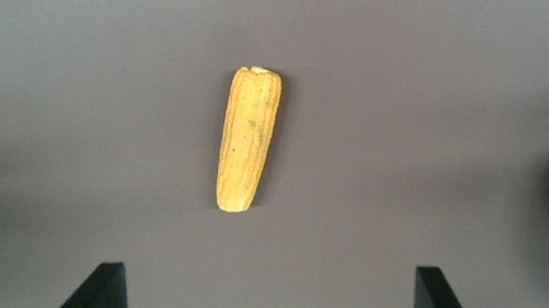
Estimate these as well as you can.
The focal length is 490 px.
<question>How should the TCP move, along its own three axes, to reach the corn seen at x=255, y=96? Answer in cm.</question>
<answer>3.8 cm to the left, 2.4 cm up, 33.2 cm forward</answer>
